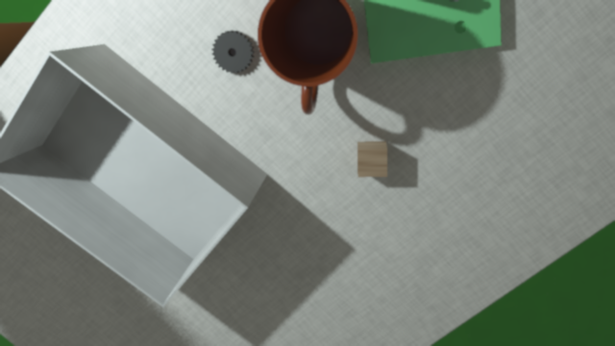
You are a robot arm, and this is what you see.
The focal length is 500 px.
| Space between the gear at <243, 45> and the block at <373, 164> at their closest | 5.4 inches |
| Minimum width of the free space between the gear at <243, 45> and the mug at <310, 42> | 1.2 inches |
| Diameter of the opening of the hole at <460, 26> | 0.4 inches |
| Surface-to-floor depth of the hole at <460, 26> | 0.2 inches |
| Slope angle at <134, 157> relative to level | 0° |
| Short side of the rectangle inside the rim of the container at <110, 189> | 5.5 inches |
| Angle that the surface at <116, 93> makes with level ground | 90° |
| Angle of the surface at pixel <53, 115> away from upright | 0° |
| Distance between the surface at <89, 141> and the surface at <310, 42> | 10.7 inches |
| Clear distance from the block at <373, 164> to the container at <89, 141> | 3.9 inches |
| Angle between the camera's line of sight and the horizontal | 71° |
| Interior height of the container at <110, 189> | 3.8 inches |
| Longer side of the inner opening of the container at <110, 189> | 8.5 inches |
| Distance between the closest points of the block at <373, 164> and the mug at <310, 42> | 2.5 inches |
